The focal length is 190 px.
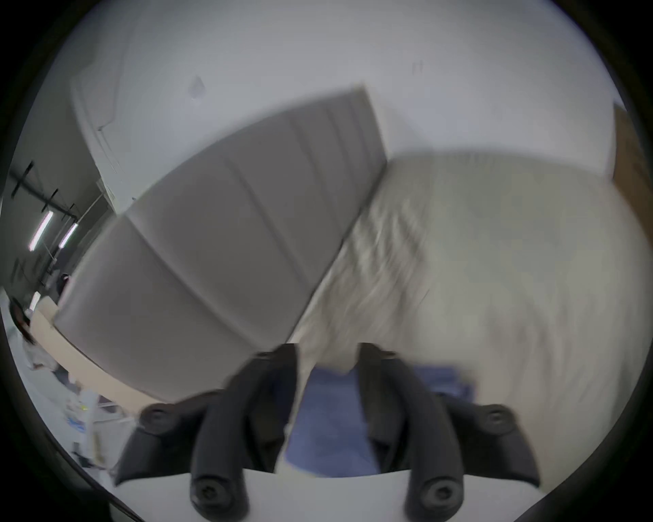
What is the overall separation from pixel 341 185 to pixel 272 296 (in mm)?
372

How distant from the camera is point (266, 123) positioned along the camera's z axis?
0.311 metres

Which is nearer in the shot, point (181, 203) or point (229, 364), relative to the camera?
point (181, 203)

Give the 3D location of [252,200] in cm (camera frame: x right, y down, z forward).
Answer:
(-12.9, -10.7, 31.0)

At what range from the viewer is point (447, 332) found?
26.4 cm

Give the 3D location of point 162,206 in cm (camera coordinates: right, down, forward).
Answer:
(-22.0, -7.5, 19.0)

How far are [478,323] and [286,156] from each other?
47.9cm

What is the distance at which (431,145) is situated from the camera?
74.0 centimetres

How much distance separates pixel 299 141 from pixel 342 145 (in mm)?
200

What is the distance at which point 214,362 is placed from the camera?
0.264 m

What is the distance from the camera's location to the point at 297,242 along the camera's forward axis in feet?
1.358

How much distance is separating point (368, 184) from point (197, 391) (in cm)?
79.0

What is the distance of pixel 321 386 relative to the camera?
0.879ft

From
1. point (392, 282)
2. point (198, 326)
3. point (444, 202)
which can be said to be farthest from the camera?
point (444, 202)

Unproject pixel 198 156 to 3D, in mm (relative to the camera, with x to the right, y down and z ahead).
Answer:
(-195, -160, 222)

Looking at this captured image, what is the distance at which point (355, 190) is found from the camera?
0.606m

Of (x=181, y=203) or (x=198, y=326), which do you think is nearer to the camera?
(x=181, y=203)

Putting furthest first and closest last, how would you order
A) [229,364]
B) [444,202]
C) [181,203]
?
[444,202], [229,364], [181,203]

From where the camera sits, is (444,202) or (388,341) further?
(444,202)

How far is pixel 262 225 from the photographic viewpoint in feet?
1.092

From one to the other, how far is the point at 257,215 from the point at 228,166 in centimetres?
10.1

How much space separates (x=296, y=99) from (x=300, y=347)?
1.176 m

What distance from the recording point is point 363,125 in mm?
642
